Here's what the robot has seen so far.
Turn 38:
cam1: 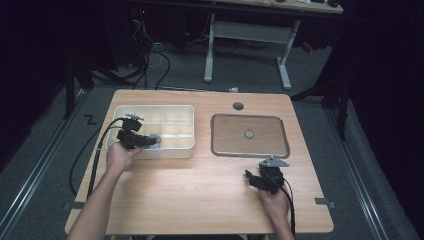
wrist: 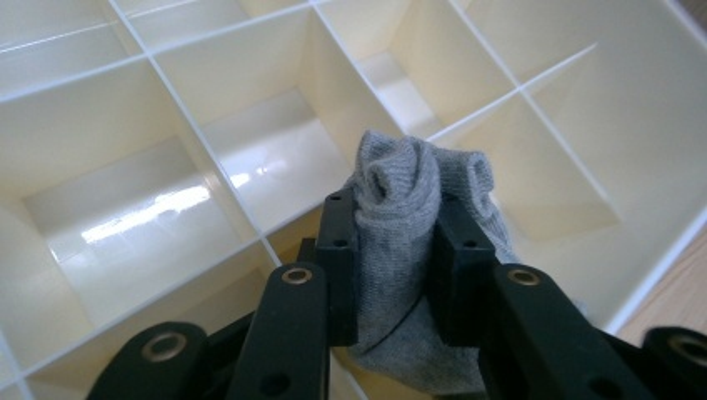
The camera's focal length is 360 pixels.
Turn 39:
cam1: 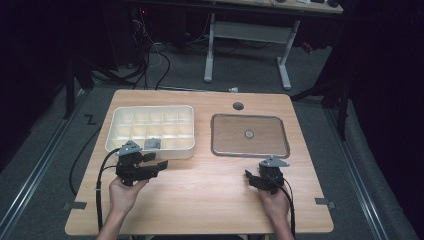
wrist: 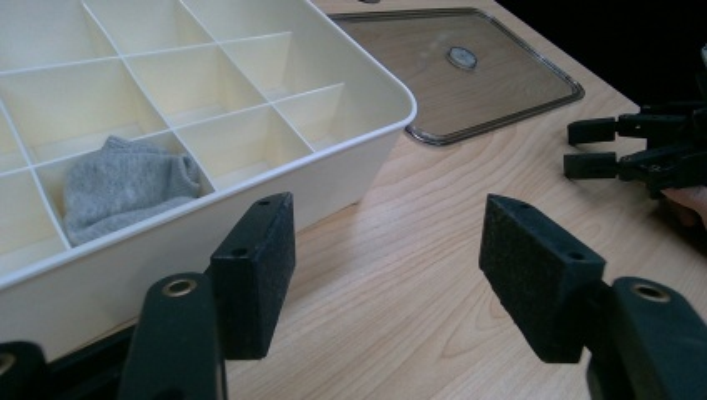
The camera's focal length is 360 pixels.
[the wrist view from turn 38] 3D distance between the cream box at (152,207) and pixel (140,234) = 11 millimeters
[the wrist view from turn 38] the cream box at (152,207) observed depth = 138 millimeters
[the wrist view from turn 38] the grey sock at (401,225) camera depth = 84 millimeters
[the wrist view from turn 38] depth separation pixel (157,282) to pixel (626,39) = 23 millimeters
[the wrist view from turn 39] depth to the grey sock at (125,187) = 158 millimeters
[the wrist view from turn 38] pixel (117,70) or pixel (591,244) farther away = pixel (591,244)
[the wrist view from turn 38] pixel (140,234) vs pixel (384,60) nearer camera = pixel (140,234)
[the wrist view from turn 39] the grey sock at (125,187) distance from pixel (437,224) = 189 millimeters
